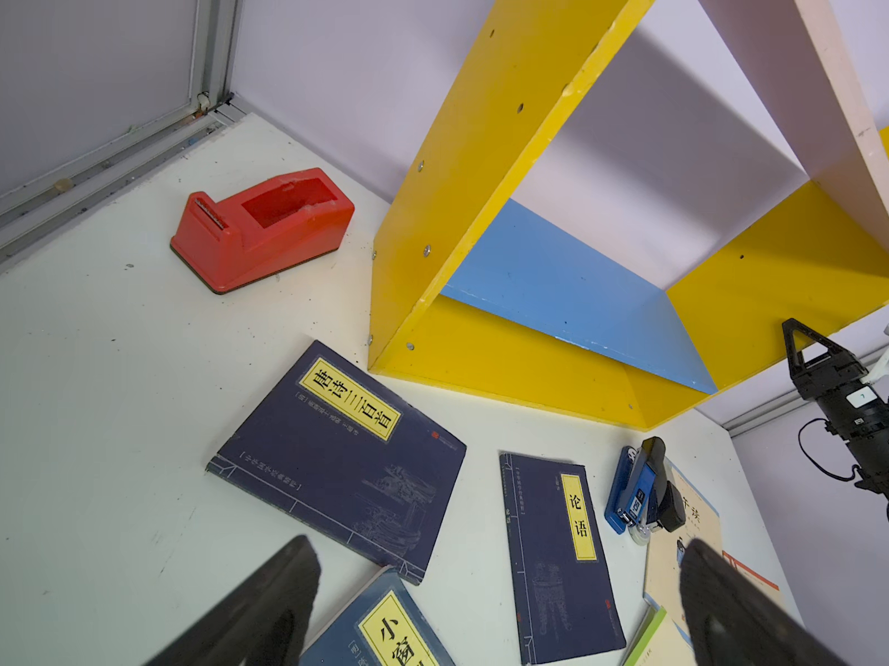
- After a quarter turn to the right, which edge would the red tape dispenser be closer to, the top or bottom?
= top
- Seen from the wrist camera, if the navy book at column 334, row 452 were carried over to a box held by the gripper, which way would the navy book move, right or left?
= right
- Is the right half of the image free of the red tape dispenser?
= yes
